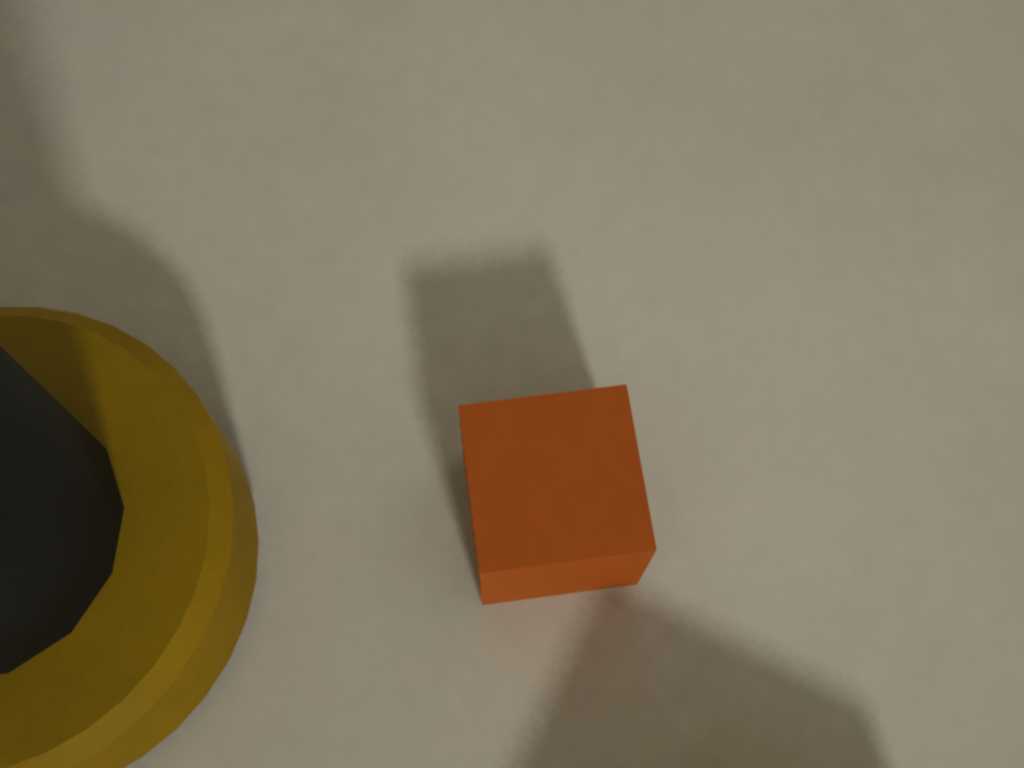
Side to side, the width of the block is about 36 mm.
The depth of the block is 241 mm.
